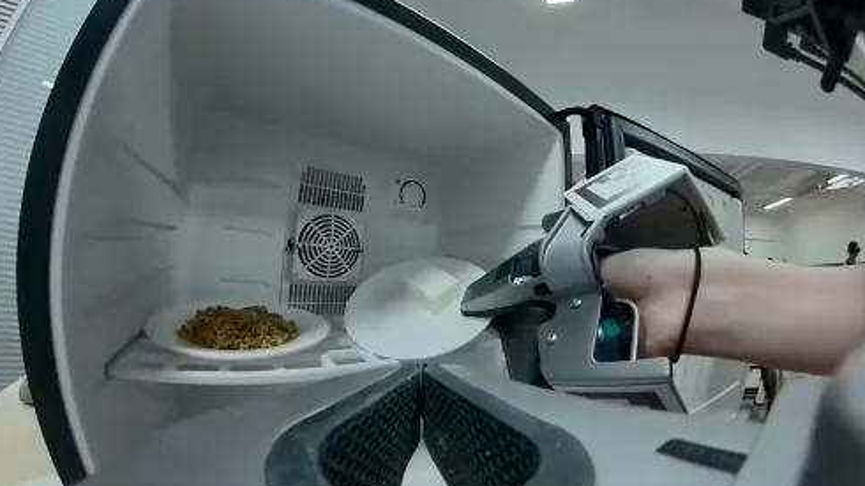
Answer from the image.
the fan grille at (329, 244) vs the plate at (316, 333) farther = fan grille
the fan grille at (329, 244) width estimate (cm) = 8.2
